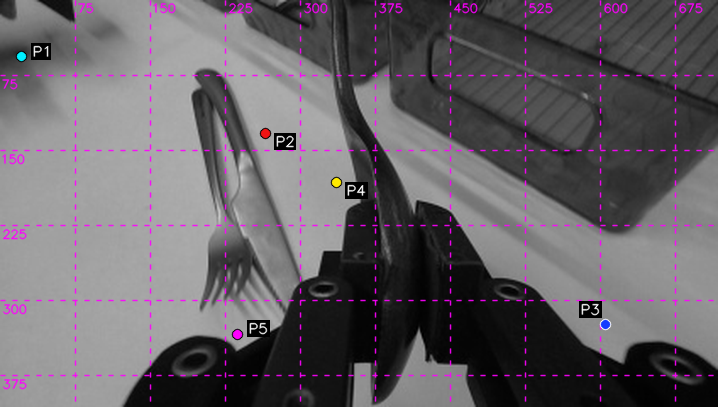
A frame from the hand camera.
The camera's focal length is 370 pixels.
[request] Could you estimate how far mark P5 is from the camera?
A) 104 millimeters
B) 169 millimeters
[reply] B) 169 millimeters
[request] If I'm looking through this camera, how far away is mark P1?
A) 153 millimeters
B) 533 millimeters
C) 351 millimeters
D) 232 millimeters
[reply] C) 351 millimeters
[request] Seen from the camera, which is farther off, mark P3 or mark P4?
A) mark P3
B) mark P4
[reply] B) mark P4
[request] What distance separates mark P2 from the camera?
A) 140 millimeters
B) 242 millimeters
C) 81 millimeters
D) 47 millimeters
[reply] B) 242 millimeters
